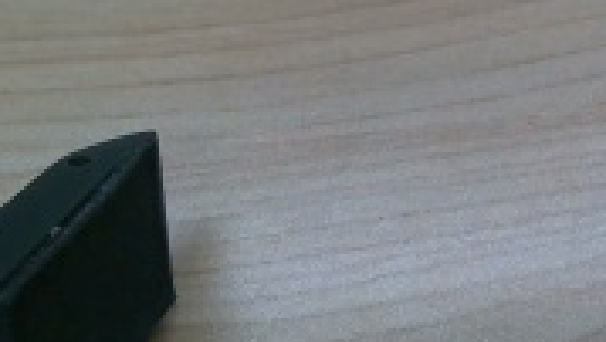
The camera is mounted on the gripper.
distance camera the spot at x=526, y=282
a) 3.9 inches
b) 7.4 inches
a) 3.9 inches
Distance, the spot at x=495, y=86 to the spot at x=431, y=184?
0.8 inches.
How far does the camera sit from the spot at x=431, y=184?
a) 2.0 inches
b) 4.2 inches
b) 4.2 inches
